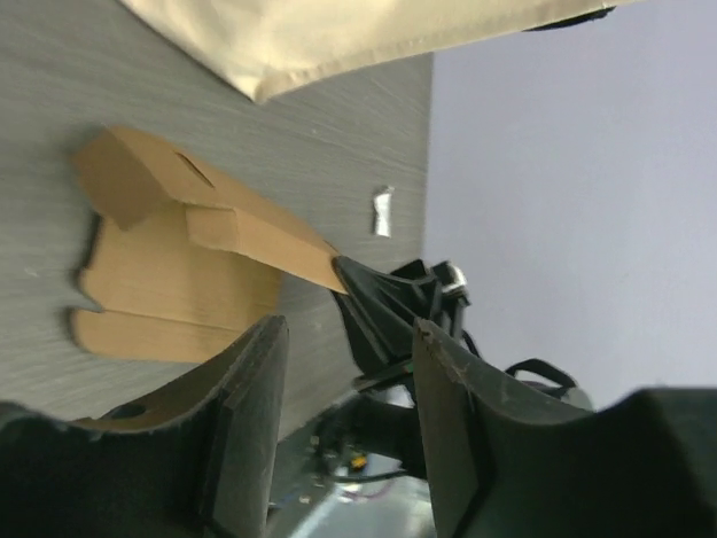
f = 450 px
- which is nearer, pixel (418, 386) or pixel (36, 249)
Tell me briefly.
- Pixel (418, 386) is closer.
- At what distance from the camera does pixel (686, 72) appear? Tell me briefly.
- It's 25.2 in away.
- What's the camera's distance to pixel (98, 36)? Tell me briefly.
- Somewhere near 9.1 in.
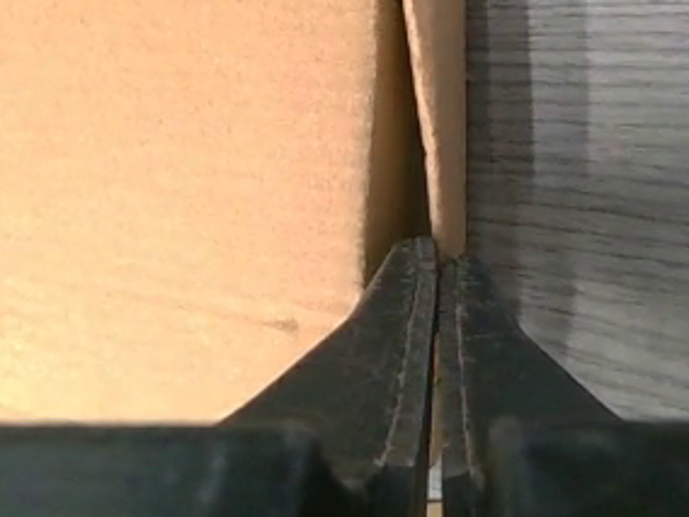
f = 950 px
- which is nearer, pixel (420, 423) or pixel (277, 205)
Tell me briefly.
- Pixel (420, 423) is closer.
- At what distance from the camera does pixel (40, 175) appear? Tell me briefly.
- It's 6.8 in away.
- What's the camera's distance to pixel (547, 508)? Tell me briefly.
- Somewhere near 1.3 in.
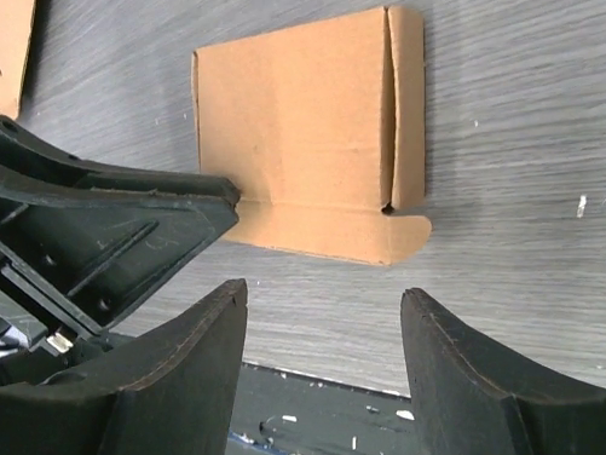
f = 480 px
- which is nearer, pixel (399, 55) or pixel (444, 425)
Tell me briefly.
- Pixel (444, 425) is closer.
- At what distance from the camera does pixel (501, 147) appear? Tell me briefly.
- It's 7.6 in away.
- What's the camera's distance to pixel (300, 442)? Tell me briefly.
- Somewhere near 11.9 in.
